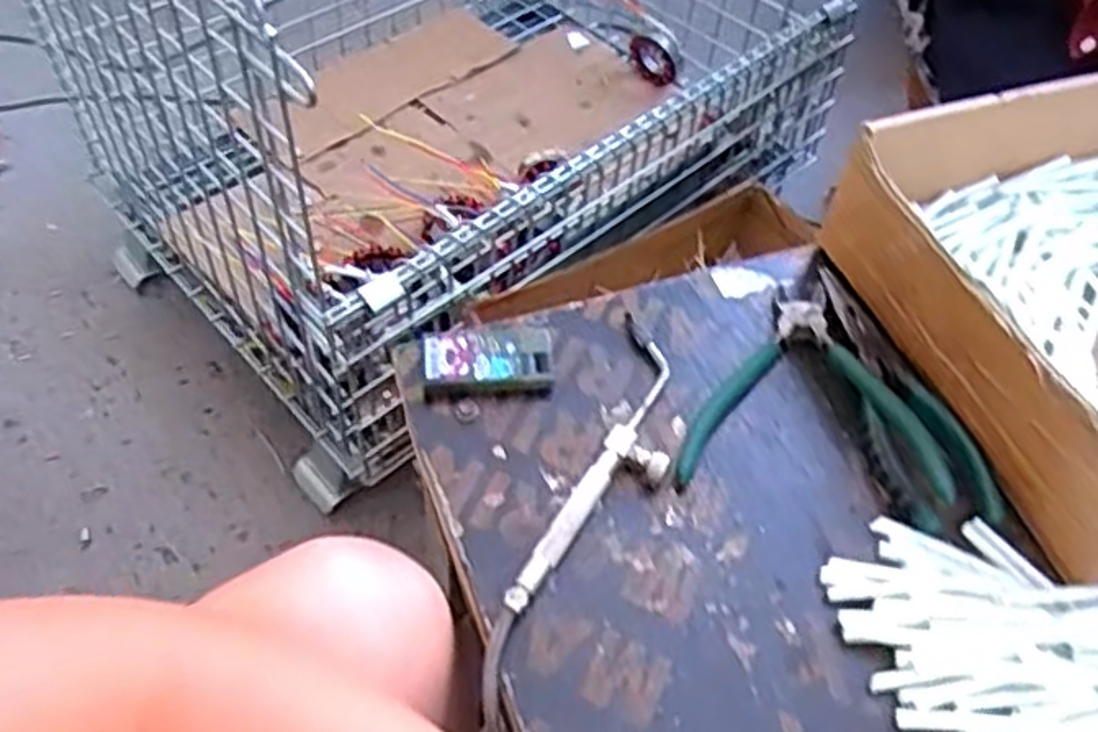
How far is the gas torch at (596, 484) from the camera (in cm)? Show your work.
Edge pixels: (640, 326), (513, 616)
True span across the line of sight ≈ 15.4 cm
Span in pixels = √((640 - 513)² + (616 - 326)²) = 317 px
Focal length ≈ 920 px
Distance = focal length · true span / span in pixels = 920 · 15.4 / 317 = 44.7 cm
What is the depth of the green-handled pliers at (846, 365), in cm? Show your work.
Edge pixels: (672, 471), (951, 471)
True span across the line of sight ≈ 14.5 cm
Span in pixels = 951 - 672 = 279 px
Distance = focal length · true span / span in pixels = 920 · 14.5 / 279 = 47.8 cm
